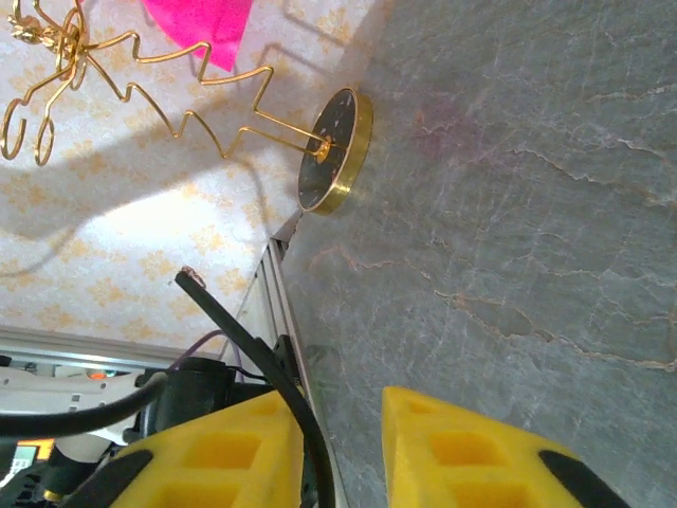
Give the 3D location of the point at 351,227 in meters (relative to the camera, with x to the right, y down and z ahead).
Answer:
(0.009, -0.024, 0.431)

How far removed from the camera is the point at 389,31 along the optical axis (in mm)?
465

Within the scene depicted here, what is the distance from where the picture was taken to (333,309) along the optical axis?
1.388 ft

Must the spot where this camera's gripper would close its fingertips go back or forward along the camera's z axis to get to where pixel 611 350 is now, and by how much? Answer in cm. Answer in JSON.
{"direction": "forward", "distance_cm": 8.4}

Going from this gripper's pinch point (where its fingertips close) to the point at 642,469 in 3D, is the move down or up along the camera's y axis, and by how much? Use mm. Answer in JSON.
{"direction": "down", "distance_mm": 49}

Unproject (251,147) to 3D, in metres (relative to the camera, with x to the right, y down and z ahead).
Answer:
(-0.133, -0.150, 0.602)

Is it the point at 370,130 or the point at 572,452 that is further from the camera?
the point at 370,130

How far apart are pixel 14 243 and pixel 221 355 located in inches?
14.33

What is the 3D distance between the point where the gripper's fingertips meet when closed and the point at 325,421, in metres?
0.315

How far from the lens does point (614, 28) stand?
215mm

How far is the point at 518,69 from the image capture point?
0.884ft

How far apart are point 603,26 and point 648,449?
0.207 metres

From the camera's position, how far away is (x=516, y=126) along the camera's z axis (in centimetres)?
25.9

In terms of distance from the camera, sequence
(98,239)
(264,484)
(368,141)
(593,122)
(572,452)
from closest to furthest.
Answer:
1. (264,484)
2. (572,452)
3. (593,122)
4. (368,141)
5. (98,239)

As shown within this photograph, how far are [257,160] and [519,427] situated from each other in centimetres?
51.1

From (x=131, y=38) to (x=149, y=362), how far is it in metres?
0.477

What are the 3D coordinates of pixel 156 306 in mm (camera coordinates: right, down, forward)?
(-318, 95, 701)

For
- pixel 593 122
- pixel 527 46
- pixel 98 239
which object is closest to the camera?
pixel 593 122

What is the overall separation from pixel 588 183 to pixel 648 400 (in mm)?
103

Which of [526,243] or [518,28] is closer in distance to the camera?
[526,243]

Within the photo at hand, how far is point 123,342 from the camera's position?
71.3cm

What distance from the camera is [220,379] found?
382mm

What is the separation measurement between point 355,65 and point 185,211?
32.6cm

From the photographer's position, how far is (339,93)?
1.660 ft

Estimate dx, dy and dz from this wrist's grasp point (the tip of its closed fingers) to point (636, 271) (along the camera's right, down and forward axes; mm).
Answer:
(126, -26, 83)

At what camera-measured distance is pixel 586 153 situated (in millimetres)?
211

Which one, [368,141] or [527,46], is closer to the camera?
[527,46]
